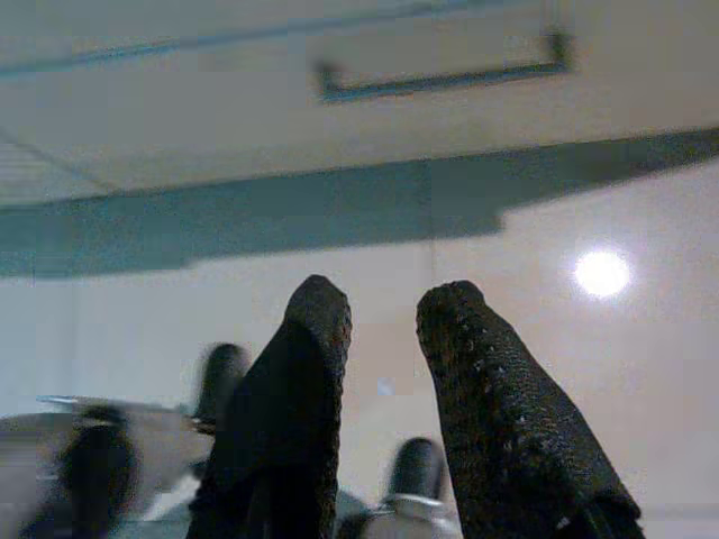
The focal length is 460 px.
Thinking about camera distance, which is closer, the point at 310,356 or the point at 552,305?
the point at 310,356

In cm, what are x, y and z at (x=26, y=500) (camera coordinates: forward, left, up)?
(24.3, 18.2, -13.1)

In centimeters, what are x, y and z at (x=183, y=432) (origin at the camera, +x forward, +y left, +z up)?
(40.0, 15.8, -15.4)

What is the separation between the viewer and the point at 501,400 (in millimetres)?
63

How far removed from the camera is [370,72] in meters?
0.38

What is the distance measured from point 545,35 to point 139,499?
1.537 feet

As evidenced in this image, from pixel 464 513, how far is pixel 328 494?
0.91 inches

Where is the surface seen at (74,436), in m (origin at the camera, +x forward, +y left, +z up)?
(0.288, 0.184, -0.113)

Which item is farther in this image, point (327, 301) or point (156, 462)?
point (156, 462)

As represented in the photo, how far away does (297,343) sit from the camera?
7.4cm

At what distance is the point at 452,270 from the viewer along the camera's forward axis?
2.076 feet

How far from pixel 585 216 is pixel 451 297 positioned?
0.62 meters

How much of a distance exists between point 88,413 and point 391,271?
0.41 metres

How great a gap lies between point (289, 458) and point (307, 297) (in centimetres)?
3.2

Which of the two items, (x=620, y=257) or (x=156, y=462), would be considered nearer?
(x=156, y=462)

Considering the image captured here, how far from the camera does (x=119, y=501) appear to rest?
0.30 metres

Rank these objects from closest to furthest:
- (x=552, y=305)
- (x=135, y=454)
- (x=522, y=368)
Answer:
(x=522, y=368) < (x=135, y=454) < (x=552, y=305)

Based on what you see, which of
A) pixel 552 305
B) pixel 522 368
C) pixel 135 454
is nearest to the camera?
pixel 522 368

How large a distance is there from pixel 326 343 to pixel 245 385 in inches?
0.57

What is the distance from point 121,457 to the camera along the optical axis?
0.31 metres

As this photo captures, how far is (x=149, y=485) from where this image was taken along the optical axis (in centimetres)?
34.1

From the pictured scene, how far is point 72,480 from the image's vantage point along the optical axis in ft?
0.89

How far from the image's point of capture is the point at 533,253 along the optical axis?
0.62 meters
